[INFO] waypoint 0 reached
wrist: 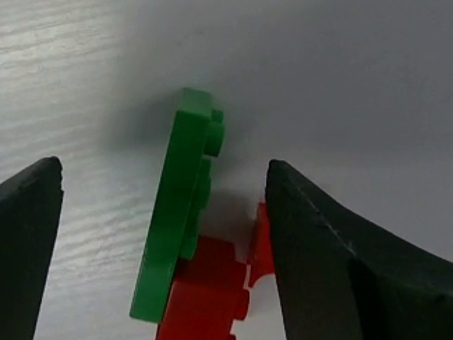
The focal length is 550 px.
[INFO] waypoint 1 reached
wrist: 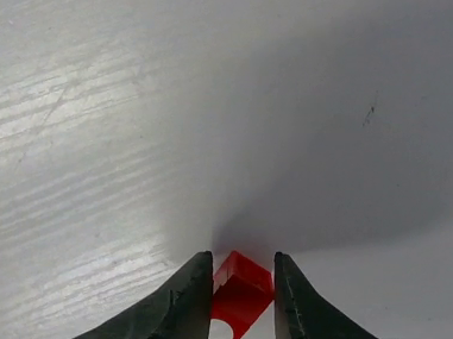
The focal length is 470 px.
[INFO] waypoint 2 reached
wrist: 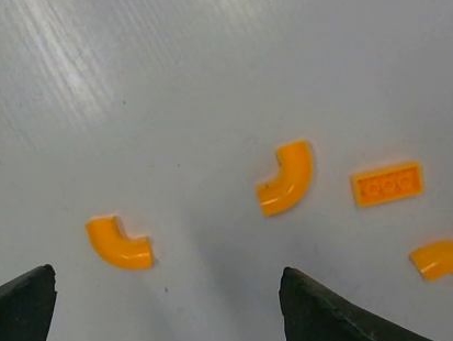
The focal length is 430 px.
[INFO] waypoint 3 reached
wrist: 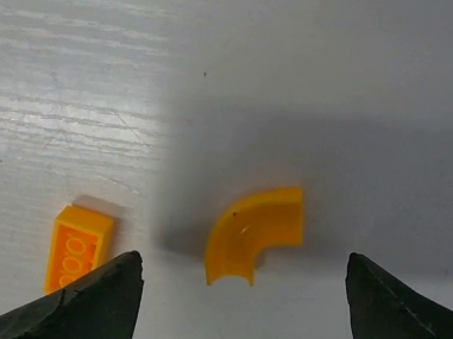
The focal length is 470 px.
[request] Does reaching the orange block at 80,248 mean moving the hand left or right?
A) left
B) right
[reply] A) left
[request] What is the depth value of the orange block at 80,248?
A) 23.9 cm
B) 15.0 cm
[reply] B) 15.0 cm
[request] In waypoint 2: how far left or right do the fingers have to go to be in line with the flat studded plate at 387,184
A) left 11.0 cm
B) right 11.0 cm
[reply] B) right 11.0 cm
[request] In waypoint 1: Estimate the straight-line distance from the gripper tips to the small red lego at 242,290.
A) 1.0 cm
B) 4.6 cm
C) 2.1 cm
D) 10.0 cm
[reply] A) 1.0 cm
